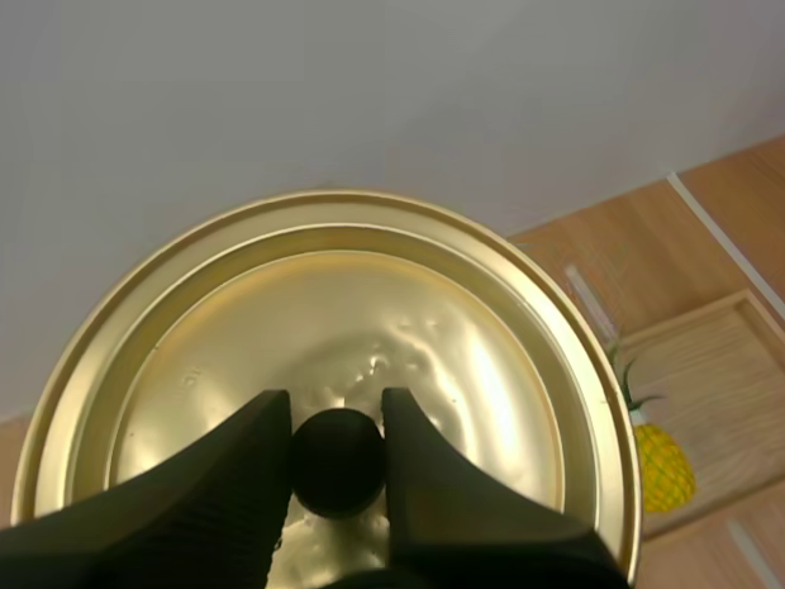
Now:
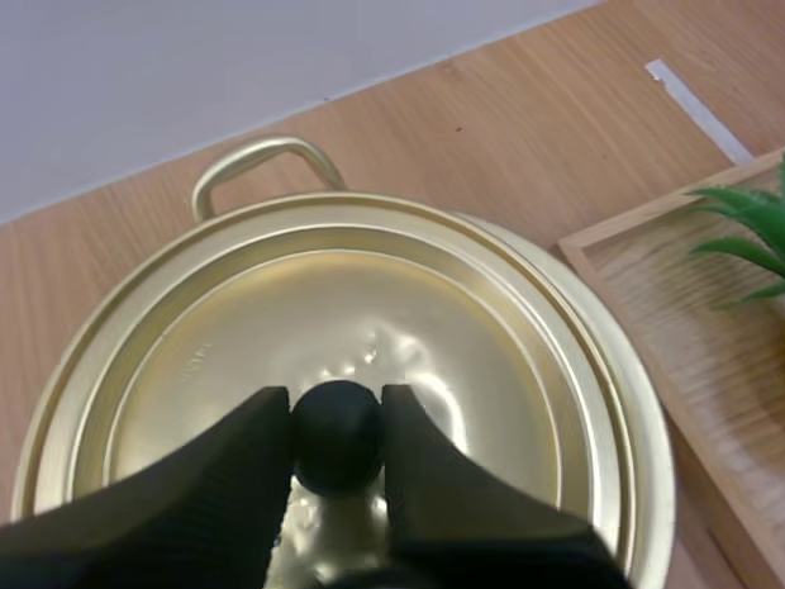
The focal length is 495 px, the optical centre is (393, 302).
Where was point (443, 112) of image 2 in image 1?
hidden
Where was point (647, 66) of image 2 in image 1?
[566, 269]
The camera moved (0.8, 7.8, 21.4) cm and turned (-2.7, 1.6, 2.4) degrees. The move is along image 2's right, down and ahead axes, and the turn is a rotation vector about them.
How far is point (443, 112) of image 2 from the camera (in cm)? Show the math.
In image 1: hidden, so can't triangulate
Depth by eye ≈ 28.8 cm
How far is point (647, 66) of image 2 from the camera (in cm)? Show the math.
In image 1: (566, 269)
Lens distortion: small
With the camera's turn undone = (566, 269) rotated by (2.7, -1.6, -2.4) degrees = (549, 239)
Disparity in y = 239 - 66 = 173 px
Pixels from centre = 239 - 302 = -63 px
Depth = (focal length × move down - pixels from centre × move ahead) / disparity = (495 × 7.8 - (-63) × 21.4) / 173 = (3861 - (-1348.2)) / 173 = 5209.2 / 173 = 30.1 cm
